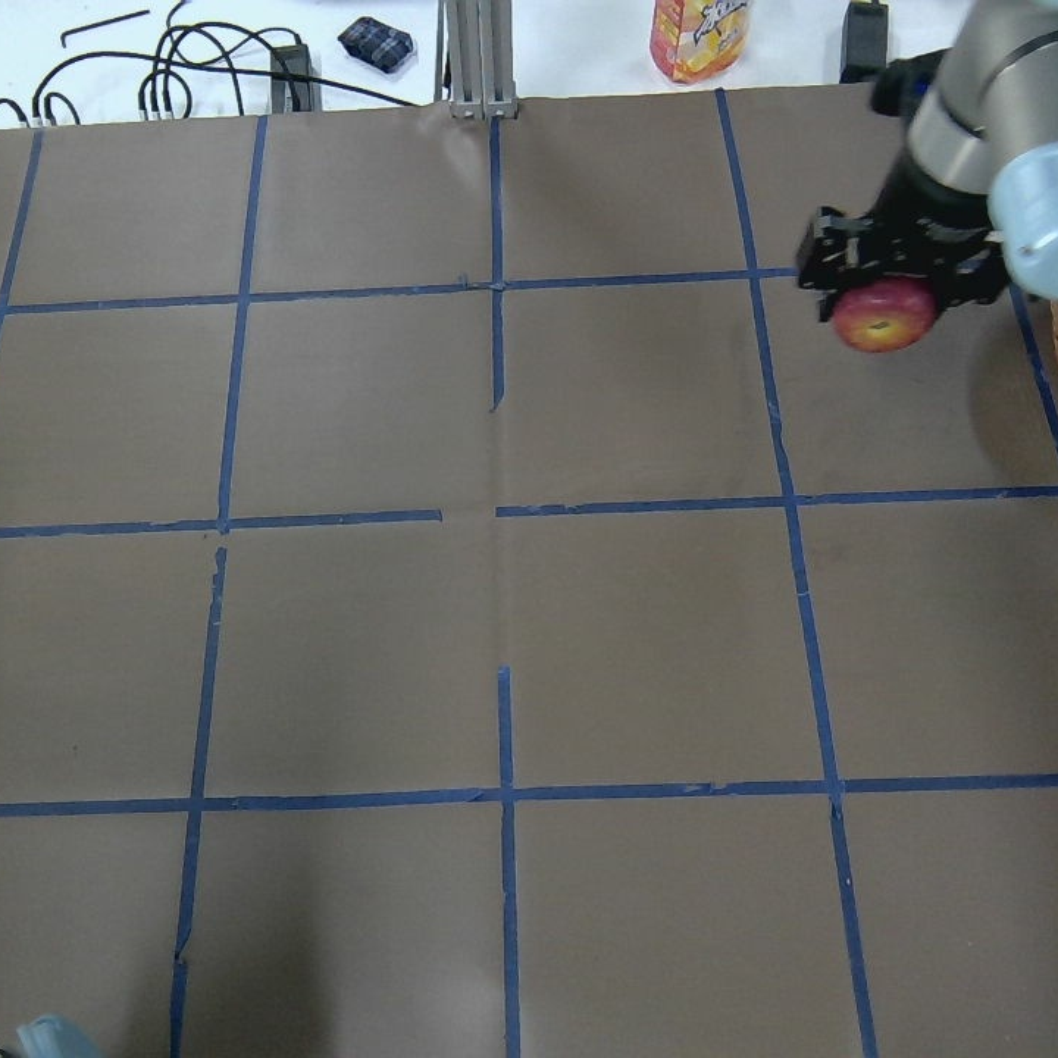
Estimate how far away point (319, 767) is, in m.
0.802
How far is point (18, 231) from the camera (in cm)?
104.2
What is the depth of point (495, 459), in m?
0.906
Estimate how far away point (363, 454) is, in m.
0.913
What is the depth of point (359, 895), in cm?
76.3
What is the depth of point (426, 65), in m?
1.216
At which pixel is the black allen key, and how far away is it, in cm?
(130, 16), 128.4 cm
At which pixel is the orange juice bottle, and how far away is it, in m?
(689, 40), 1.166 m
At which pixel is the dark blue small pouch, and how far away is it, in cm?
(384, 46), 120.6 cm
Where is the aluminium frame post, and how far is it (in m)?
(481, 33), 0.976 m
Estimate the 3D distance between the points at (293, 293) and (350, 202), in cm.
12.2
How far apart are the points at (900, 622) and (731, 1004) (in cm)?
32.4
